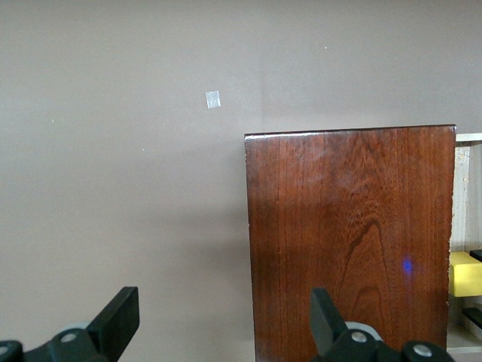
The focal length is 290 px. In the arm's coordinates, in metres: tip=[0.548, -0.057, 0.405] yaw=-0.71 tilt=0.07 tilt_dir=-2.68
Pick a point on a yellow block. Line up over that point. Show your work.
Yellow block: pixel (465, 268)
Going straight down, the gripper lands at: (244, 183)
Gap right in the image ≈ 0.319 m
Gap up in the image ≈ -0.101 m
Image right, in the arm's axes = (cos(yaw), sin(yaw)) = (cos(-0.71), sin(-0.71)) = (0.758, -0.652)
Image up, in the arm's axes = (-sin(yaw), cos(yaw)) = (0.652, 0.758)
Move = gap right · image right + gap up · image up = 0.319 · (0.758, -0.652) + (-0.101) · (0.652, 0.758) = (0.176, -0.285) m
New position = tip + move = (0.548, -0.057) + (0.176, -0.285) = (0.724, -0.342) m
Distance to move = √(0.176² + (-0.285)²) = 0.335 m
Lined up before moving (within 0.02 m)? 0.335 ≥ 0.02, so no
